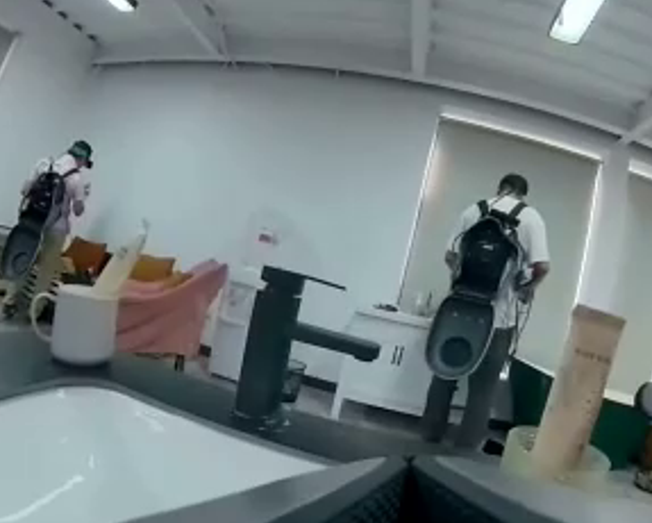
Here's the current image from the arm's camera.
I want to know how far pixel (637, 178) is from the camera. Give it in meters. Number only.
2.382
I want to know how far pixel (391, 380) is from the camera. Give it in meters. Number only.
2.176
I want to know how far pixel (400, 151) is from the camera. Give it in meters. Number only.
2.899
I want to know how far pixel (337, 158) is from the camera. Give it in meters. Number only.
3.008
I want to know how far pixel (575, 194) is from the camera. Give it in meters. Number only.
2.559
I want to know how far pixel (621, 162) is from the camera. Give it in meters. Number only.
2.384
